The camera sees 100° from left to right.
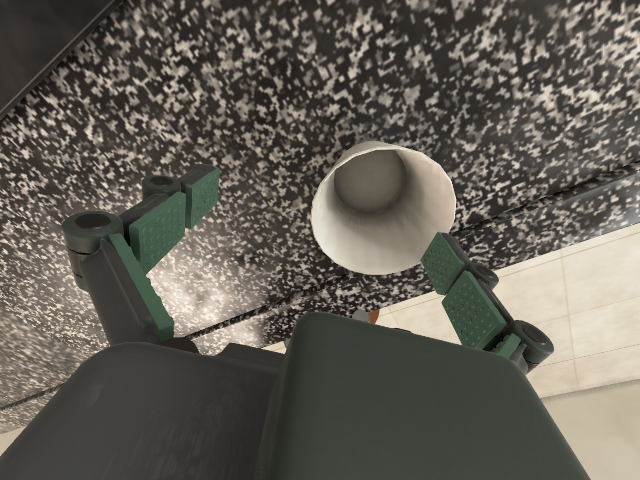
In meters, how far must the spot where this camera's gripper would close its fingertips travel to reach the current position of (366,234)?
0.103

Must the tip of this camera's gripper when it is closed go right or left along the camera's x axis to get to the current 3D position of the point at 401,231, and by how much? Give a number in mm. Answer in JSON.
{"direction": "right", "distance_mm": 71}

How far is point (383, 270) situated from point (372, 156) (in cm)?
11.1

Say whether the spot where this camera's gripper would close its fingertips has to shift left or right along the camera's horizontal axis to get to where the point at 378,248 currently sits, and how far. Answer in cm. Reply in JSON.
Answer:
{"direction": "right", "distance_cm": 4.9}

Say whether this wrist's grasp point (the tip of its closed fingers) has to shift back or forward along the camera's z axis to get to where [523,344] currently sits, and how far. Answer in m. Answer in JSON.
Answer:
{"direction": "back", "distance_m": 0.069}

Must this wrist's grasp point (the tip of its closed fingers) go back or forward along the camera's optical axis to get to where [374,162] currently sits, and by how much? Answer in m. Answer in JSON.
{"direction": "forward", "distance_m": 0.093}

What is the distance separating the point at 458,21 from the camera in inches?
8.22

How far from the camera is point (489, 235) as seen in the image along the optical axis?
0.963 feet

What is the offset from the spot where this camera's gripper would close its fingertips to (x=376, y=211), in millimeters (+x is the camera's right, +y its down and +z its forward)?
(56, -16, 120)

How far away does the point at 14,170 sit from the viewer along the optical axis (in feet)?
0.962

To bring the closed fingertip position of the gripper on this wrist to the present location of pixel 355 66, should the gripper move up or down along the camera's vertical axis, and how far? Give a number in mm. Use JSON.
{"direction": "up", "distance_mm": 132}

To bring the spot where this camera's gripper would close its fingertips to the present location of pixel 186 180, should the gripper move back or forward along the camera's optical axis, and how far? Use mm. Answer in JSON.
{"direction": "back", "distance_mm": 40}

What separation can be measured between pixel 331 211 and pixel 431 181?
9.0 cm

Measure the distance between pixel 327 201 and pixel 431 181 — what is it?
8.9 cm

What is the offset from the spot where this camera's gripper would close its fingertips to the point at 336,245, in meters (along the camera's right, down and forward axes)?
(0.009, 0.019, 0.064)

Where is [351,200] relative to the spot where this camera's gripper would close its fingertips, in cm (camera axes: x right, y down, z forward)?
(2.8, -2.8, 11.5)

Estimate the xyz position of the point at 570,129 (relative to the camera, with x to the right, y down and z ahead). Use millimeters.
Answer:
(226, -100, 244)

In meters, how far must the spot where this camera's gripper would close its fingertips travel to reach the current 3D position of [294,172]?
0.124

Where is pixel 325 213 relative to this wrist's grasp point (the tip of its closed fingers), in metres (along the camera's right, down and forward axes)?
(0.000, -0.009, 0.070)

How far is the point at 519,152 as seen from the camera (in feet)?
0.842
